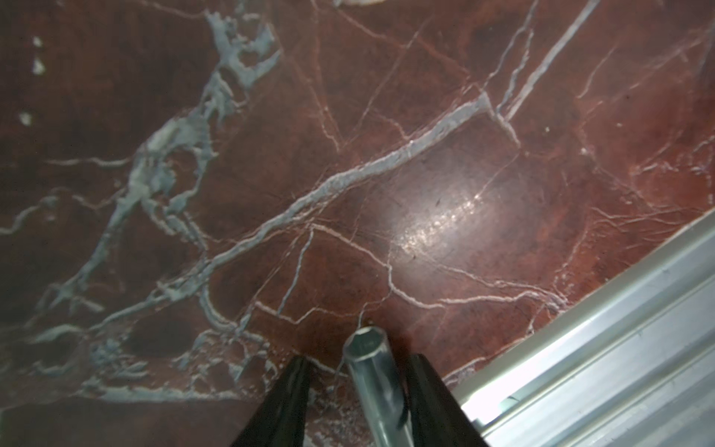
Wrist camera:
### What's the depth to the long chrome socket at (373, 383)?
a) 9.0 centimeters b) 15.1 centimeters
a)

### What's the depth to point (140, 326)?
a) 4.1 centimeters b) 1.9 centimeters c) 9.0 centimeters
c)

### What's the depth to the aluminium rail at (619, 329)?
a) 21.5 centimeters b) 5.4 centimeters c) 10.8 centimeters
c)

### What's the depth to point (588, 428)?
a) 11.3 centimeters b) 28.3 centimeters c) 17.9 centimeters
a)

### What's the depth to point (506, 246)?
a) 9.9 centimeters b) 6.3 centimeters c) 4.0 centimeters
a)

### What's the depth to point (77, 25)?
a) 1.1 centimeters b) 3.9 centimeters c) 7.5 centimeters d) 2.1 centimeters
c)

